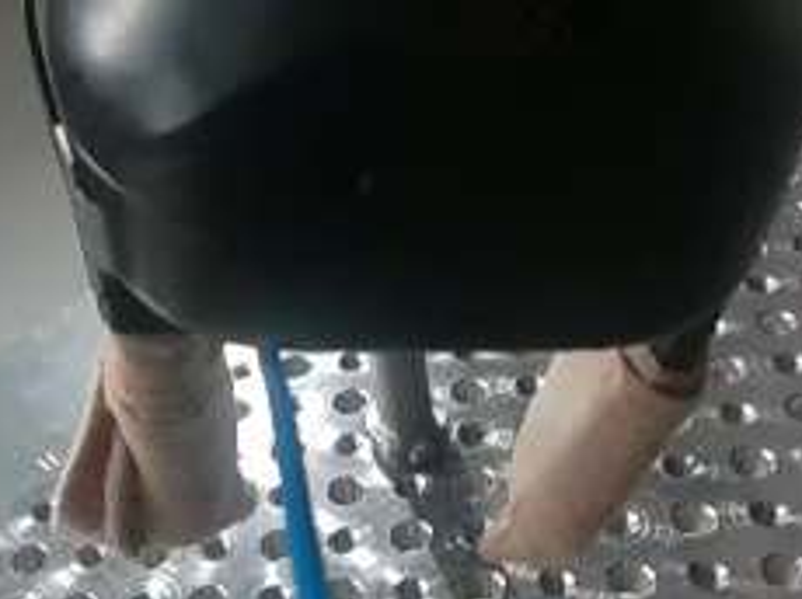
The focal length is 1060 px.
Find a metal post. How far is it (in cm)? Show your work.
Location: (406, 430)
Endpoints: (374, 412), (434, 412)
Size in the image = 434 - 374 = 60 px
Physical size ~ 1.3 cm
Distance from the camera = focal length * physical size / size in the image = 1060 * 1.3 / 60 = 23.0 cm
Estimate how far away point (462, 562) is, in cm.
21.6
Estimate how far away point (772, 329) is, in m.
0.25
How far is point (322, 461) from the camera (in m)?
0.24
